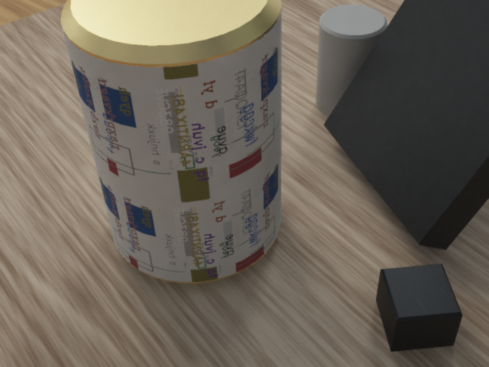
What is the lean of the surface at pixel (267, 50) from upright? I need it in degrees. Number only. 0
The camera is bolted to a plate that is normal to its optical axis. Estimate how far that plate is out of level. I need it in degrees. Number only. 48
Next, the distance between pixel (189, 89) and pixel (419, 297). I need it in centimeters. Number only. 11.0
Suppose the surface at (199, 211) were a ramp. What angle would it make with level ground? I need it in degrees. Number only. 90
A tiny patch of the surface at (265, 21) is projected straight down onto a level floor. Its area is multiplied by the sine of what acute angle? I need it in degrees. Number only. 45
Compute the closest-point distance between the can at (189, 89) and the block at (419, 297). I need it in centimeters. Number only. 4.8
